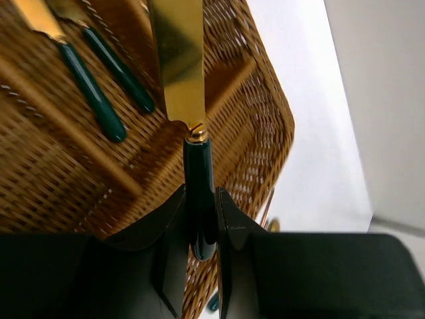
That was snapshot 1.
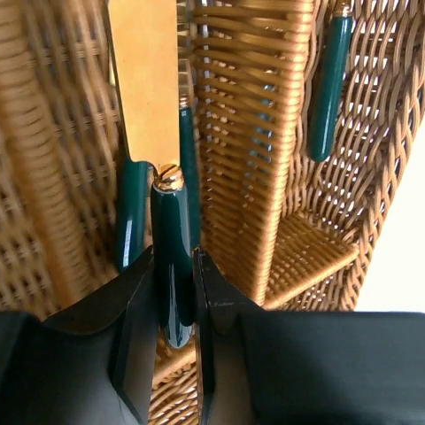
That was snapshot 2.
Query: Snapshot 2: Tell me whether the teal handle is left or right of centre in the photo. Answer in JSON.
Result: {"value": "right"}
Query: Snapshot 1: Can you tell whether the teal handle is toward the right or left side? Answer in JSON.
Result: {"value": "left"}
